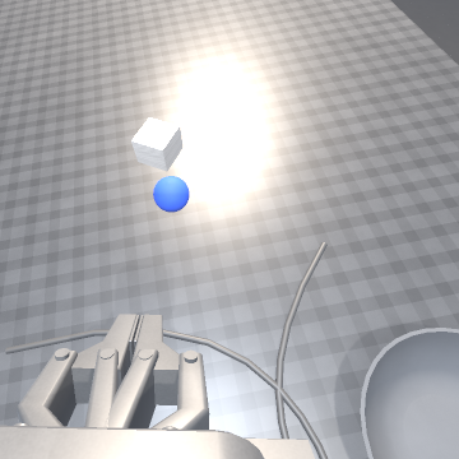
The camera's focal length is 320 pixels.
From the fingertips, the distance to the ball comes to 23.7 cm.
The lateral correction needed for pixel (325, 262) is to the right.
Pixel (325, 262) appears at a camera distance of 34.1 cm.
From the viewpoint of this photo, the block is 39.6 cm away.
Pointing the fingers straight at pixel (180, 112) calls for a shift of 0.0 cm to the right and 9.7 cm up.
